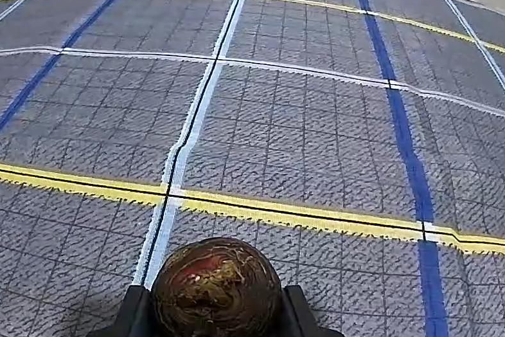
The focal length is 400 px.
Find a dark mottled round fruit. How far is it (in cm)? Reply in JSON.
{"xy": [215, 293], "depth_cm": 10.3}
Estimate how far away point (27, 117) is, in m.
0.19
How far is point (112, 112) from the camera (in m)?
0.19
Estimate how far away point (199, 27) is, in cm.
25.0
